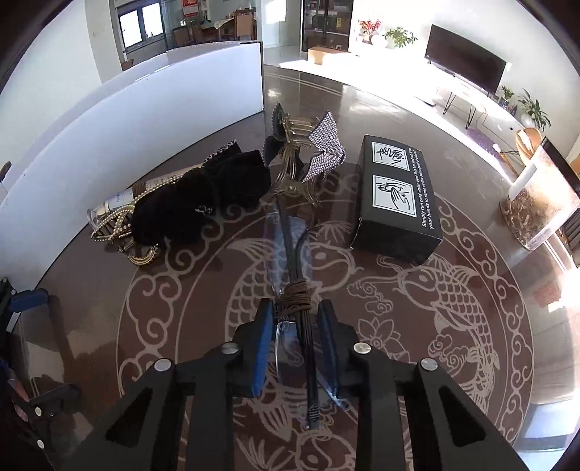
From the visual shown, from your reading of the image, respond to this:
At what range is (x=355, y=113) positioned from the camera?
278 millimetres

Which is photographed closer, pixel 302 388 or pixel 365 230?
pixel 302 388

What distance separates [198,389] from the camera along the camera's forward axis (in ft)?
0.183

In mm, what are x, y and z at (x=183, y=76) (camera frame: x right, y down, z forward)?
(-109, -170, 151)

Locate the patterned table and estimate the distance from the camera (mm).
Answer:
[435,290], 143 mm

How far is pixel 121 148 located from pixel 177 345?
0.194m

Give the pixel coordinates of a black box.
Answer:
(395, 203)

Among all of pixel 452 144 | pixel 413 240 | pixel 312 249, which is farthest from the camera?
pixel 452 144

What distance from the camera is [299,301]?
123mm

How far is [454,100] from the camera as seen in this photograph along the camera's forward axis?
1.431 meters

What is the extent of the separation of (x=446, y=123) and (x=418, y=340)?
219.8 centimetres

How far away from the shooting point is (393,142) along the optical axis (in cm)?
17.5

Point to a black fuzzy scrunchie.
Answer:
[203, 203]

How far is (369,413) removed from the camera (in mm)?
48

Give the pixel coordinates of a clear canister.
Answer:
(540, 203)

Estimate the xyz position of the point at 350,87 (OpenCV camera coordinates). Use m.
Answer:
(0.112, -0.318, 0.348)

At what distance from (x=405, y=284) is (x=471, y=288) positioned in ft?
0.230

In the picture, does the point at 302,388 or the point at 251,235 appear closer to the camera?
the point at 302,388

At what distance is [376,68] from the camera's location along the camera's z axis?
1.798 meters

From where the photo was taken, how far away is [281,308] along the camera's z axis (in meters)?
0.124

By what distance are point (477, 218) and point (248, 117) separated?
0.312 metres
